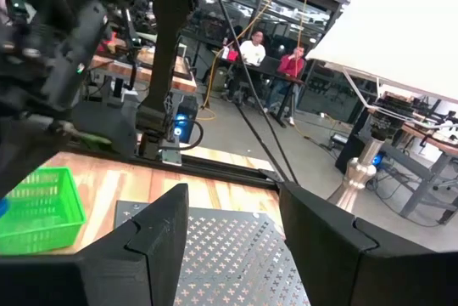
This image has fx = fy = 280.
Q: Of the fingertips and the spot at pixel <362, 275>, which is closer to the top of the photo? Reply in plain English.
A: The fingertips are nearer the top of the photo than the spot at pixel <362, 275>.
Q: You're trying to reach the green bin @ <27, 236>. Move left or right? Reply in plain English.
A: Relative to the end effector, the green bin @ <27, 236> falls on the left.
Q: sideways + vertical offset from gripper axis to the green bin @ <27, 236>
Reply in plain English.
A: The sideways and vertical offset from the gripper's axis to the green bin @ <27, 236> is 9.8 inches to the left and 6.7 inches down.
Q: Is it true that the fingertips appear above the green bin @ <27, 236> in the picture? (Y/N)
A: Y.
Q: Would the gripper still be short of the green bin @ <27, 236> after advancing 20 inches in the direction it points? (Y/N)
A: N
